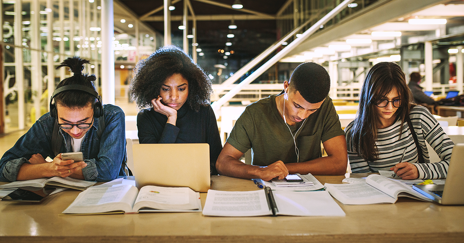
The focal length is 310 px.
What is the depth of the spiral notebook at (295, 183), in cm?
136.8
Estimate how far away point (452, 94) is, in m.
6.96
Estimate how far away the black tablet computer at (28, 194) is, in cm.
119.9
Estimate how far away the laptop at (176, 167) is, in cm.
127.8
